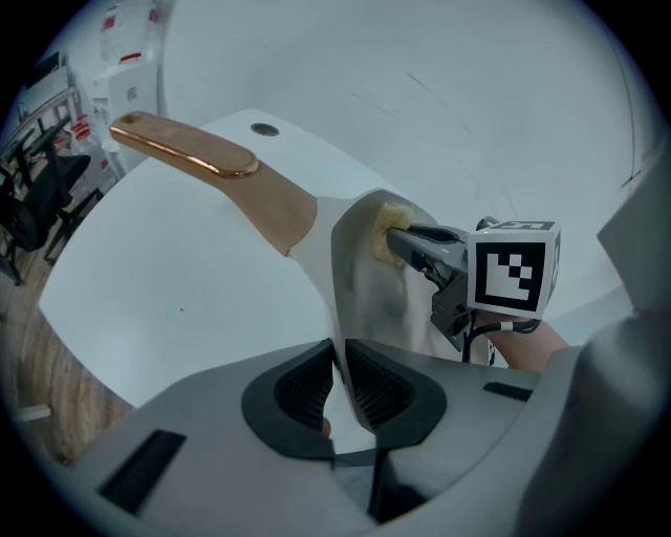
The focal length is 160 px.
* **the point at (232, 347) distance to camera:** 4.9 inches
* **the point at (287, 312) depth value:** 6.5 inches
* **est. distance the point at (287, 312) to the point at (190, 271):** 4.5 inches
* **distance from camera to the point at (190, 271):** 5.1 inches
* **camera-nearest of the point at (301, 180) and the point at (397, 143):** the point at (301, 180)
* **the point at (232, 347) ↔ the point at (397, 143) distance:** 29.0 inches
